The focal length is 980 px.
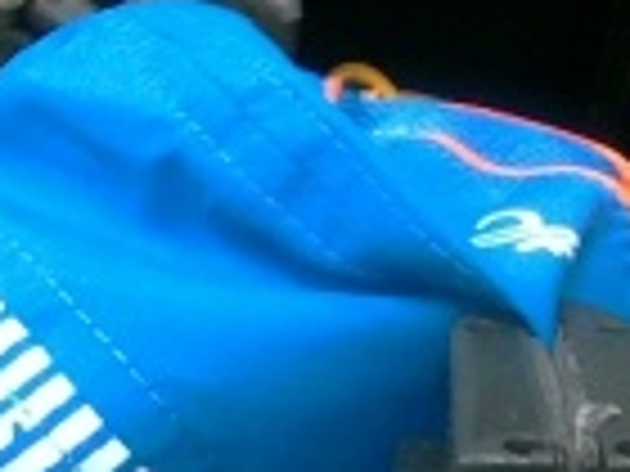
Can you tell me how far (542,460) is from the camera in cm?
7.7

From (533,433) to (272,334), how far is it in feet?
0.124

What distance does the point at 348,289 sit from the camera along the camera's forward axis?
0.120 metres

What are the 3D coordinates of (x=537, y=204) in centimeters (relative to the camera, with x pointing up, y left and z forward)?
(0.5, -3.3, 14.3)

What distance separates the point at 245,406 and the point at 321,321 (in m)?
0.013

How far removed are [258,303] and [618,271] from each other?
0.188ft

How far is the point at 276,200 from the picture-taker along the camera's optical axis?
0.122 metres

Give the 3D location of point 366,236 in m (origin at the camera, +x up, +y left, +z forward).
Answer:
(0.000, -0.006, 0.117)

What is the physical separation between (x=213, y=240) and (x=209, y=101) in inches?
0.79

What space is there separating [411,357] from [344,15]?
1412mm

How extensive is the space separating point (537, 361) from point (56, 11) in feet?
0.558

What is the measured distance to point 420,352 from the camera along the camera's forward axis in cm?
11.5

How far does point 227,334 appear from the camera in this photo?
0.109 metres

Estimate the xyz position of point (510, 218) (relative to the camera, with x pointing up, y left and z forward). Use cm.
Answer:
(0.2, -2.8, 13.7)

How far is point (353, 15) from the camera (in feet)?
4.889

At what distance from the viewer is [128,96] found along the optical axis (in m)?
0.139

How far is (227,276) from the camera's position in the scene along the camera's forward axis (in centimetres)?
12.0

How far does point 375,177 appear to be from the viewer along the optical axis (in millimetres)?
119
